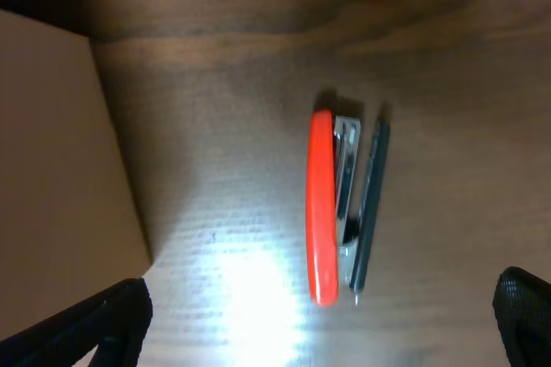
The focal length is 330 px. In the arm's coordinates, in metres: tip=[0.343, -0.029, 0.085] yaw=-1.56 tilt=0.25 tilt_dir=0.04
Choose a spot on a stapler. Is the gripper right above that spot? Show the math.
Stapler: pixel (338, 232)
Where the gripper would land: (312, 226)
Error right in the image ≈ 0.014 m
Error up in the image ≈ -0.009 m
Image right, in the arm's axes = (cos(yaw), sin(yaw)) = (cos(-1.56), sin(-1.56)) = (0.011, -1.000)
Image up, in the arm's axes = (-sin(yaw), cos(yaw)) = (1.000, 0.011)
Move = error right · image right + error up · image up = 0.014 · (0.011, -1.000) + (-0.009) · (1.000, 0.011) = (-0.009, -0.014) m
New position = tip + move = (0.343, -0.029) + (-0.009, -0.014) = (0.334, -0.043) m
Distance to move = √((-0.009)² + (-0.014)²) = 0.017 m
Lined up (within 0.02 m)? 0.017 < 0.02, so yes
